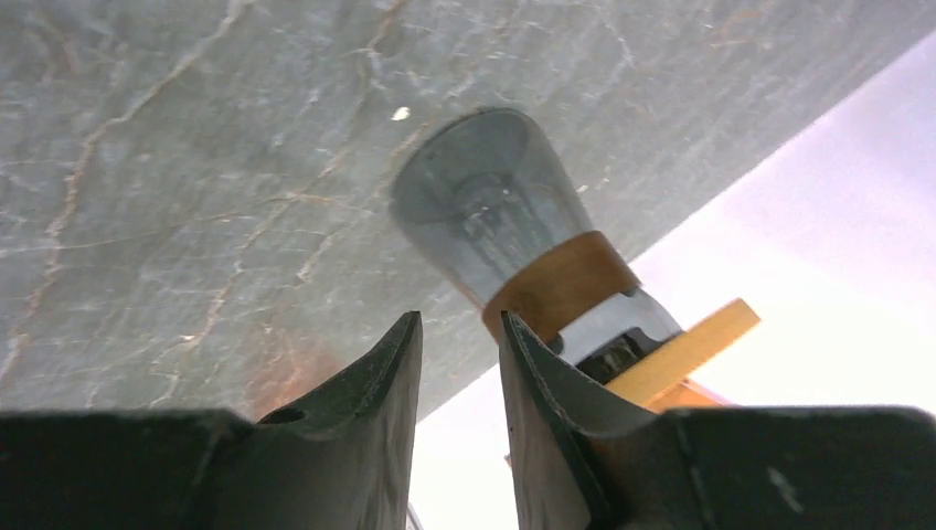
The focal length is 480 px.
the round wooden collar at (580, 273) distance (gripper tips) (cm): 6.7
